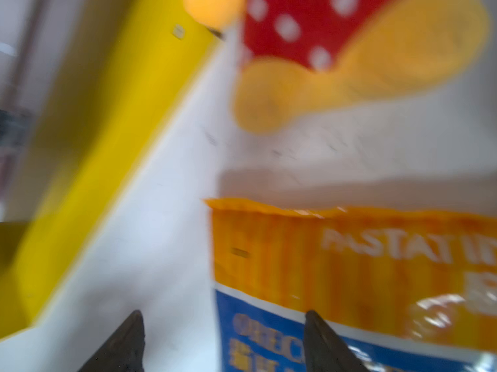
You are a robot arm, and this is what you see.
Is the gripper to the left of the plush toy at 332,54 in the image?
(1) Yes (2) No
1

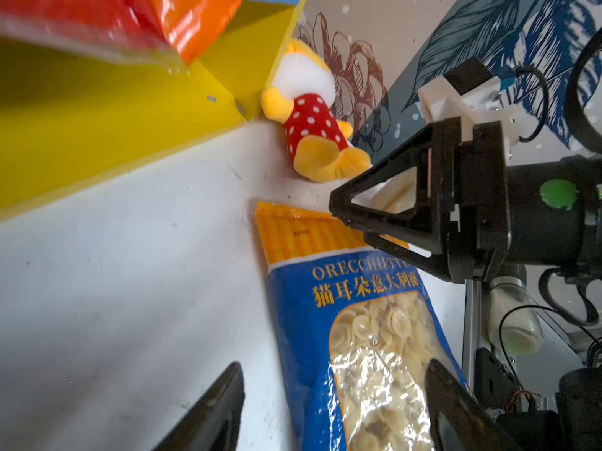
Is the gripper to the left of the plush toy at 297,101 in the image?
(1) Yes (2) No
2

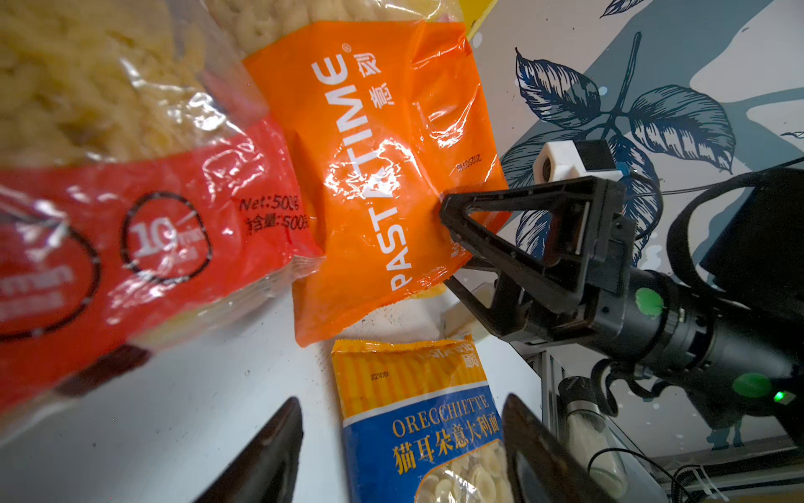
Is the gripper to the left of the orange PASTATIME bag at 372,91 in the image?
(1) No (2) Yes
1

